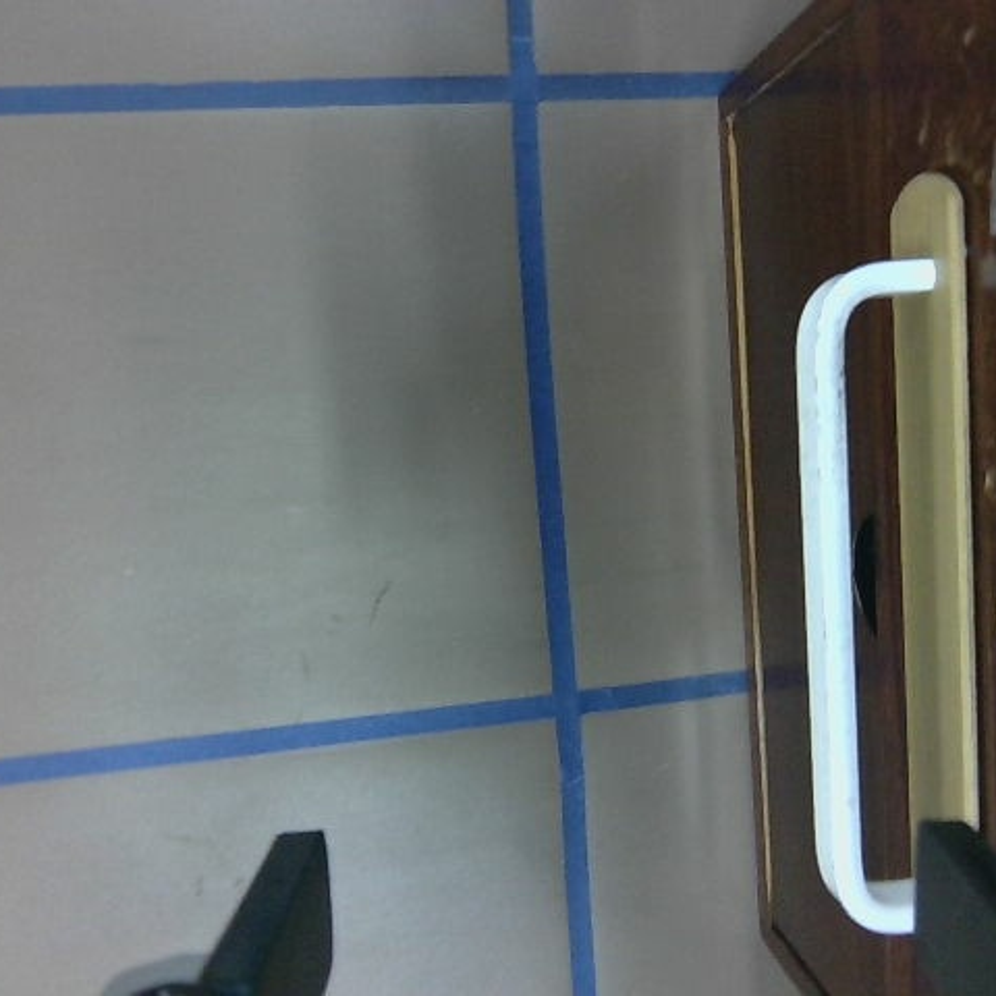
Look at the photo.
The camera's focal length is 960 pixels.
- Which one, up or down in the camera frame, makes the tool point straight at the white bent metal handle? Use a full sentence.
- In the camera picture, the jaws need to travel toward the white bent metal handle by going down.
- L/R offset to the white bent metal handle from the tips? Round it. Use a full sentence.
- The off-center distance of the white bent metal handle from the gripper centerline is 7 centimetres to the right.
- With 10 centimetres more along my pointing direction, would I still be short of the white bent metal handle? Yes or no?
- No
